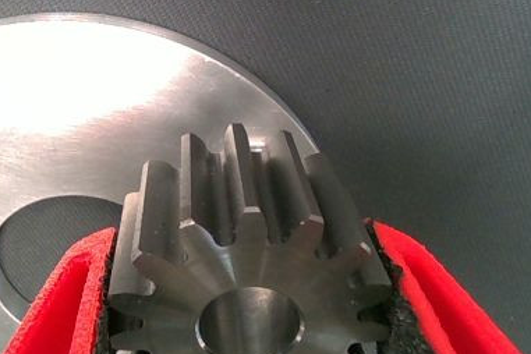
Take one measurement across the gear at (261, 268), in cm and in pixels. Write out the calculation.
Actual size ≈ 3.9 cm
Edge pixels: (112, 278), (379, 261)
Size in pixels = √((379 - 112)² + (278 - 261)²) = 268 px
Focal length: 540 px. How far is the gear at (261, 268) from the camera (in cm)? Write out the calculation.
Depth = focal length · actual size / size in pixels = 540 · 3.9 / 268 = 7.9 cm
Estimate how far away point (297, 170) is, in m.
0.083
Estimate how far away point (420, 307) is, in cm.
7.2
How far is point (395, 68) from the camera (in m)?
0.123
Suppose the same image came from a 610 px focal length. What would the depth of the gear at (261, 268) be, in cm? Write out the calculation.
Depth = focal length · actual size / size in pixels = 610 · 3.9 / 268 = 8.9 cm
